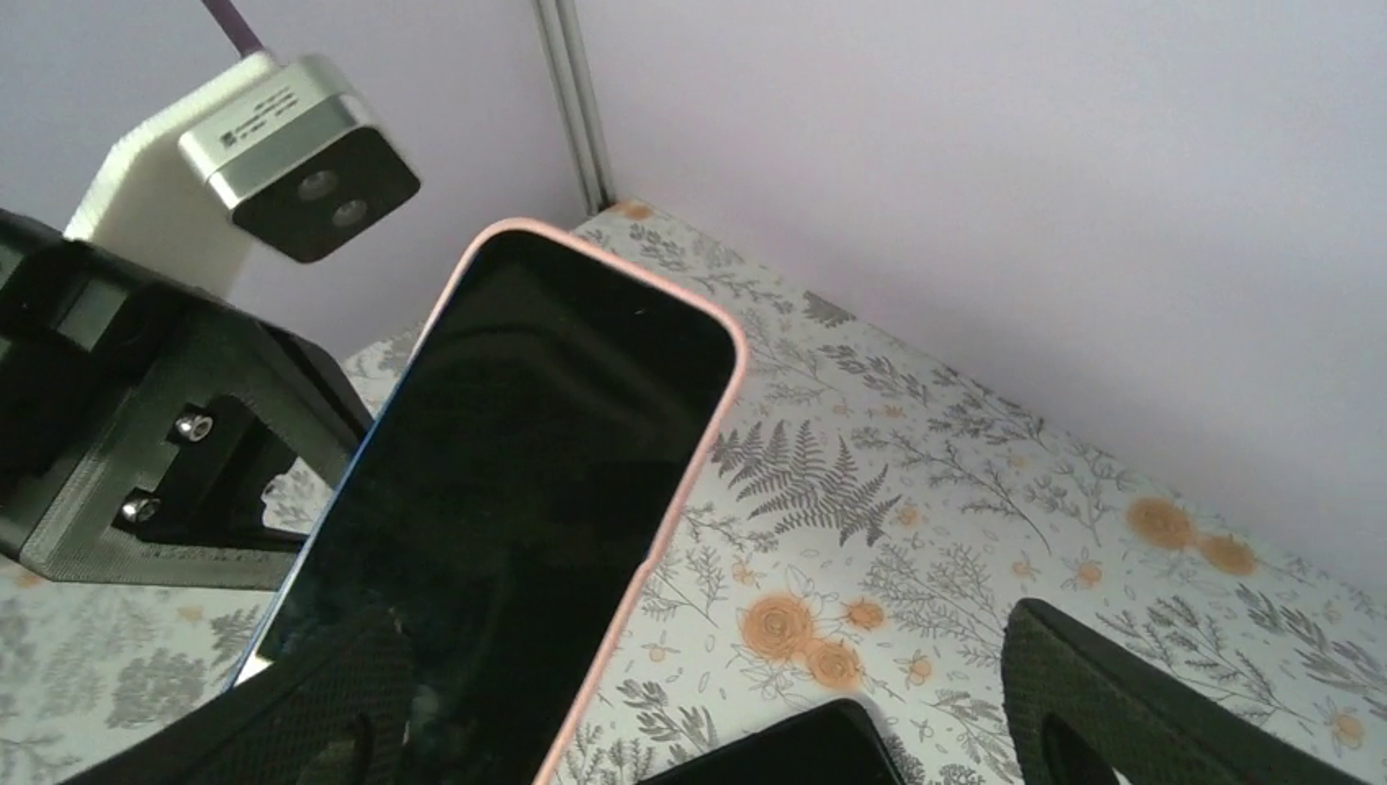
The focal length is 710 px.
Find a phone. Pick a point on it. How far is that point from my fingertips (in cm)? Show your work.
Where the fingertips would meet: pixel (710, 648), depth ≈ 9.5 cm
Phone: pixel (493, 530), depth ≈ 16.3 cm
Forward = object depth - fingertip depth = 16.3 - 9.5 = 6.8 cm
Right of the fingertips ≈ -4.9 cm
Down from the fingertips ≈ -0.3 cm
Total distance = √(forward² + right² + down²) = √(6.8² + (-4.9)² + (-0.3)²) = 8.4 cm
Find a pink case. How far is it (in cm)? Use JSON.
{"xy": [517, 224], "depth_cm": 17.3}
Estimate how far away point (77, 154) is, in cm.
50.4
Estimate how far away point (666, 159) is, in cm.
72.2
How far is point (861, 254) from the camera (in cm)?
58.8
